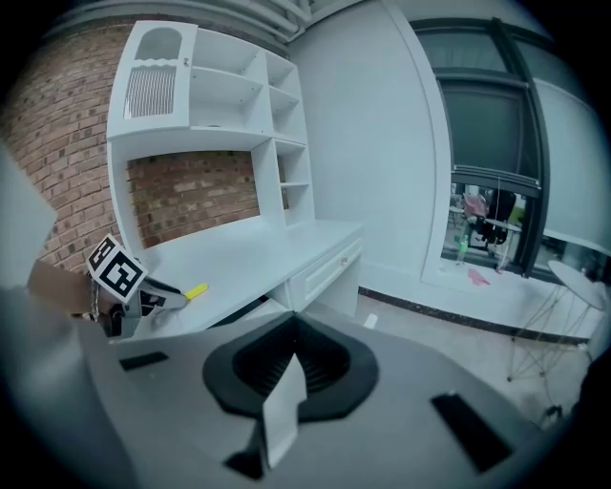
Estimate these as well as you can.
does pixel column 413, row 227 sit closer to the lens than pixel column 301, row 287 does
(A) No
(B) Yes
A
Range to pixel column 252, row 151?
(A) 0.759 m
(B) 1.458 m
A
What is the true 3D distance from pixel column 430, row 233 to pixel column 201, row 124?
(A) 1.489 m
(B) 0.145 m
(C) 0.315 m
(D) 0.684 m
A
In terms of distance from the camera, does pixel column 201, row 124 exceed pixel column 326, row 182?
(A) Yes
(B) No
B
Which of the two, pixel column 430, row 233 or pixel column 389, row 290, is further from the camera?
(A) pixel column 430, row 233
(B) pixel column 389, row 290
B
